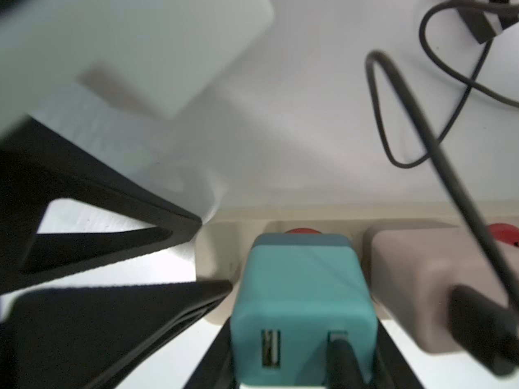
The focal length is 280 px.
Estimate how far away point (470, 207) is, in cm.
5.8
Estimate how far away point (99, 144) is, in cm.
14.3
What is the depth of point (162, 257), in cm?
14.7
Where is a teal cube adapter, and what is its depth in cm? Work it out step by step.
Pixel: (303, 298)
Edge pixels: (233, 309), (374, 310)
Size in the image = √((374 − 233)² + (310 − 309)²) = 141 px
True size ≈ 3.7 cm
Depth = focal length × true size / size in the image = 280 × 3.7 / 141 = 7.3 cm
